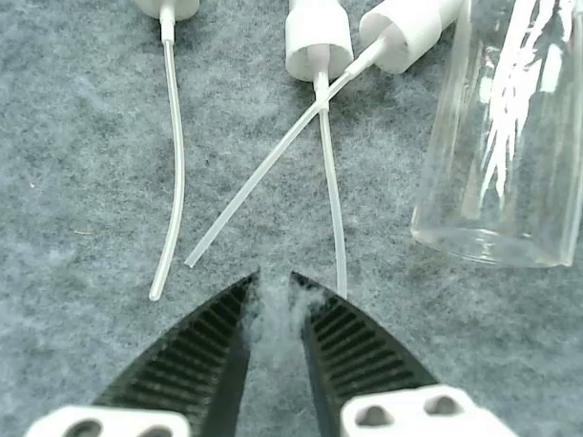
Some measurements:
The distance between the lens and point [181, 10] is 161 millimeters.
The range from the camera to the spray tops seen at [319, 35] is 142 millimeters.
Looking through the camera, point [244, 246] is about 149 millimeters away.
